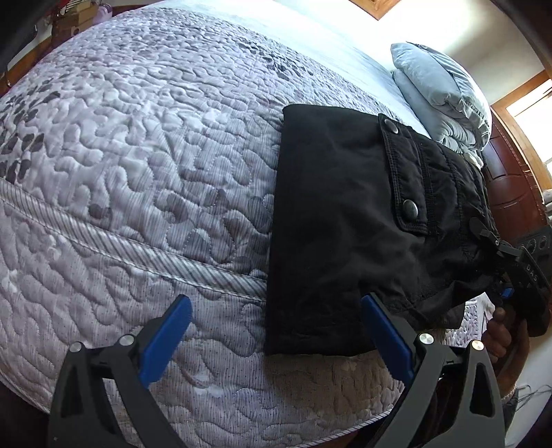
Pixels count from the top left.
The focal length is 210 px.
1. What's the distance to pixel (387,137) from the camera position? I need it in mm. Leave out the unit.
156
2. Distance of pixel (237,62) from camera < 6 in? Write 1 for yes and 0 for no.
0
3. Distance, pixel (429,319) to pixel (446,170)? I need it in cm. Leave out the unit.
13.2
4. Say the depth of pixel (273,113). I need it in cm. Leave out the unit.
23.2
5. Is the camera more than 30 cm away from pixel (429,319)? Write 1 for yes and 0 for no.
0
